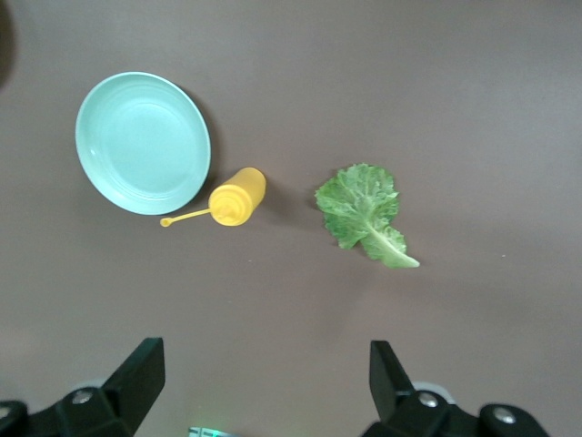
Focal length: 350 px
To shift a digital zoom from framing the green lettuce leaf at x=356, y=200 to framing the yellow squeeze bottle at x=233, y=202, which horizontal direction must the view pan in the image, right or left?
=> Left.
Suppose a bug flipped the camera feed horizontally. Would the yellow squeeze bottle at x=233, y=202 then show up to the right or left of the green lettuce leaf at x=356, y=200?
=> Right.
To find the mint green plate at x=142, y=138 in a copy of this photo rotated 180 degrees, should you look on the left or right?
=> Right.
Would a gripper nudging the mint green plate at x=142, y=138 straight to the image's closest side edge push it left or right?
=> Left.
